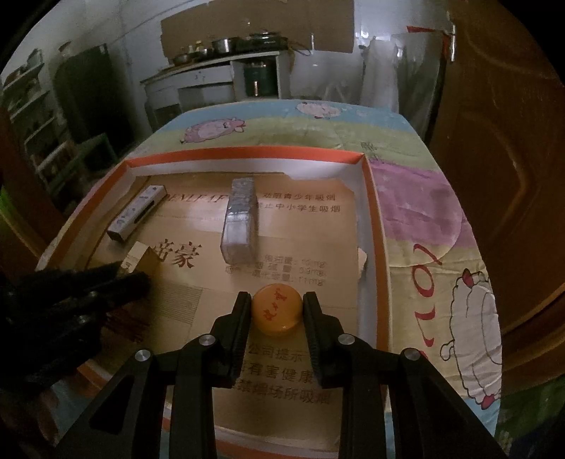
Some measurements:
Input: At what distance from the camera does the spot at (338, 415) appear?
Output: Approx. 3.4 in
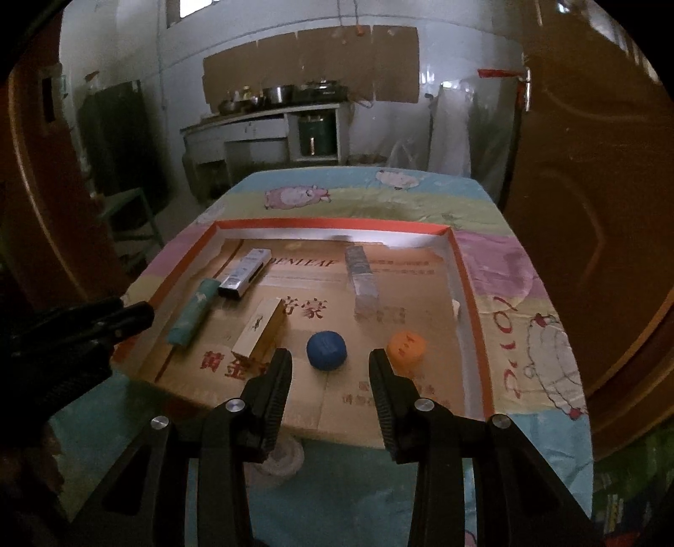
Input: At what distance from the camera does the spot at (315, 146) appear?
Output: Approx. 60.2 in
